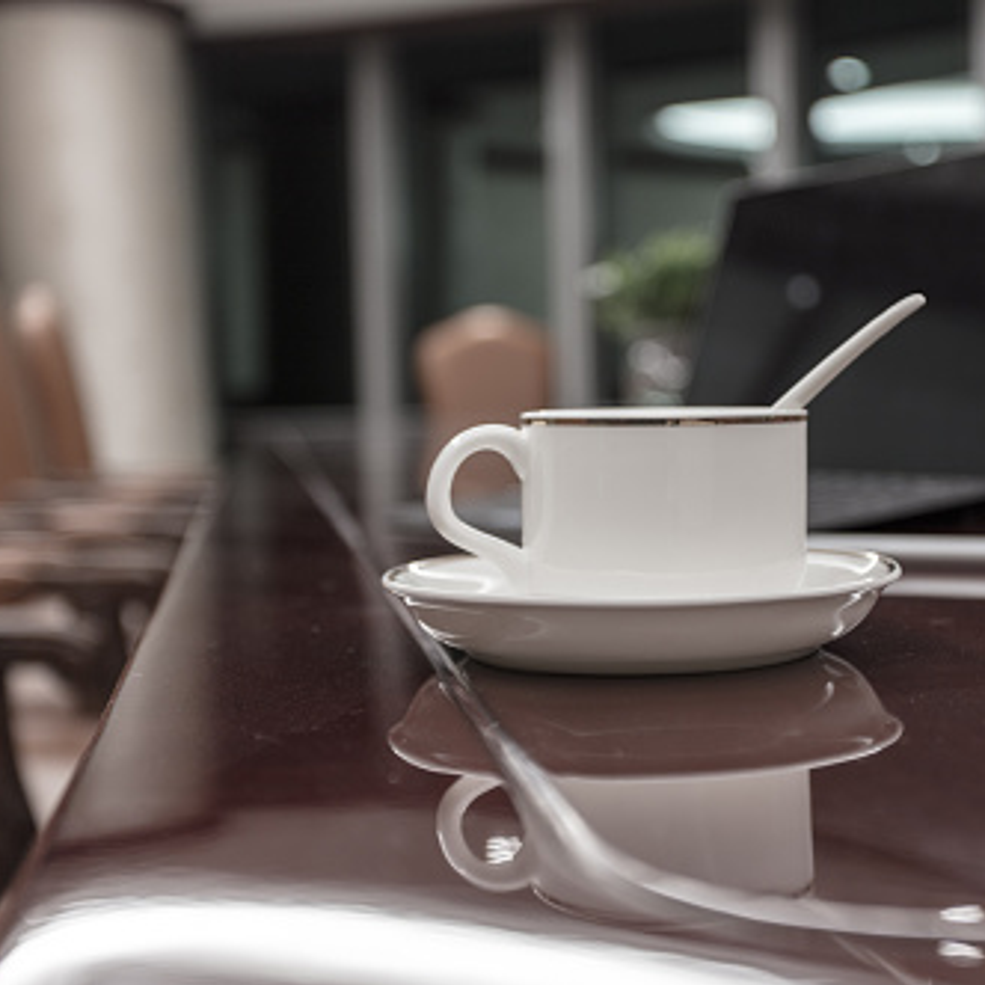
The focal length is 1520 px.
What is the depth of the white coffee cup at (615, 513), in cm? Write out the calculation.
Edges: (424, 499), (806, 499)
Actual size across the line of sight ≈ 10.8 cm
Size in pixels = 806 - 424 = 382 px
Distance = focal length * actual size / size in pixels = 1520 * 10.8 / 382 = 43.0 cm
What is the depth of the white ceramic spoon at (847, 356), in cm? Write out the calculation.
Edges: (783, 410), (919, 293)
Actual size across the line of sight ≈ 5.5 cm
Size in pixels = sqrt((919 - 783)^2 + (410 - 293)^2) = 179 px
Distance = focal length * actual size / size in pixels = 1520 * 5.5 / 179 = 46.7 cm
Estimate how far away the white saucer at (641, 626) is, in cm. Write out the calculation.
Edges: (385, 588), (895, 581)
Actual size across the line of sight ≈ 12.7 cm
Size in pixels = sqrt((895 - 385)^2 + (588 - 581)^2) = 510 px
Distance = focal length * actual size / size in pixels = 1520 * 12.7 / 510 = 37.9 cm
